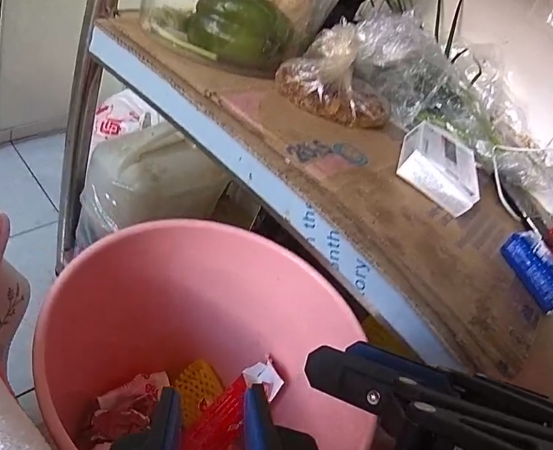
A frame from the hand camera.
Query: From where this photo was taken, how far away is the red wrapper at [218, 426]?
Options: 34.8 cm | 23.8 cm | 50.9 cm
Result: 34.8 cm
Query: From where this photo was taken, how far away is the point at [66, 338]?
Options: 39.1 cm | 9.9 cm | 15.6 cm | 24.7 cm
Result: 24.7 cm
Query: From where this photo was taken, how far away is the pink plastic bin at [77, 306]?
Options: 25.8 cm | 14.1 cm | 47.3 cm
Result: 25.8 cm
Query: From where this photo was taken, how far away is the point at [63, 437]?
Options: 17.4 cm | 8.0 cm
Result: 17.4 cm
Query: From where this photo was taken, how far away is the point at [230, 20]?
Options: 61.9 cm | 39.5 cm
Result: 39.5 cm
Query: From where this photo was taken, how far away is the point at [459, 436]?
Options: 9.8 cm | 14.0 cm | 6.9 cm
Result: 9.8 cm
